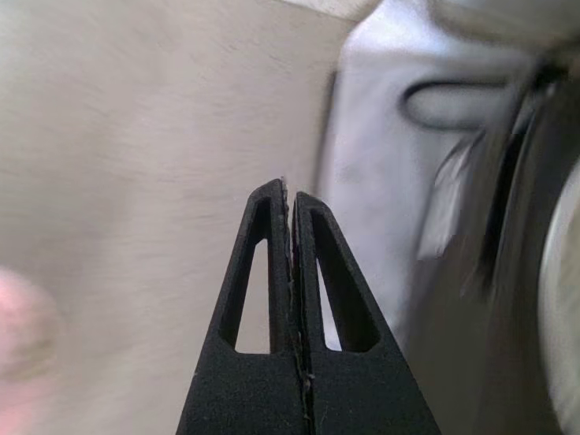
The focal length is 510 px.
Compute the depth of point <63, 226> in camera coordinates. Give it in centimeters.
About 36.6 centimeters.

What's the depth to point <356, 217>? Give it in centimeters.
About 41.9 centimeters.

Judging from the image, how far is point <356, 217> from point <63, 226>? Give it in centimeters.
About 22.7 centimeters.

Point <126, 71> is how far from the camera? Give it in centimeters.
About 40.4 centimeters.

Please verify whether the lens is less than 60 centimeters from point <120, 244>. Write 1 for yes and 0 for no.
1

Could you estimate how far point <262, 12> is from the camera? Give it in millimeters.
About 450 millimeters.

